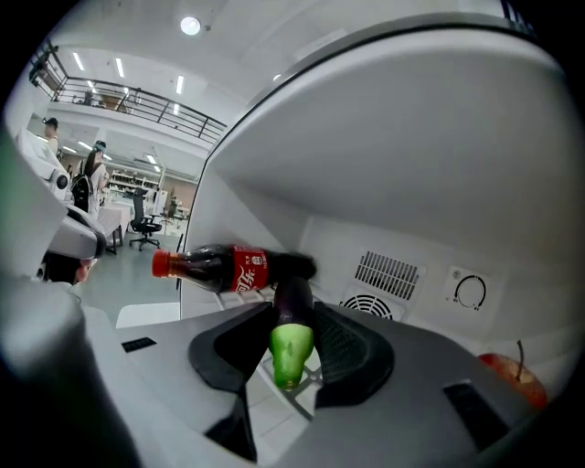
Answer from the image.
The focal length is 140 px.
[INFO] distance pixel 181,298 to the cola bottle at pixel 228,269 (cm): 11
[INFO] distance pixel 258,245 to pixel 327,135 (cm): 20
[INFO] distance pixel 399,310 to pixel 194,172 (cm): 551
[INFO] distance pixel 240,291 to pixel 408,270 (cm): 22
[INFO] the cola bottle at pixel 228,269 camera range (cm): 14
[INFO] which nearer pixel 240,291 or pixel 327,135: pixel 327,135
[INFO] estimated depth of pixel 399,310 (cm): 15
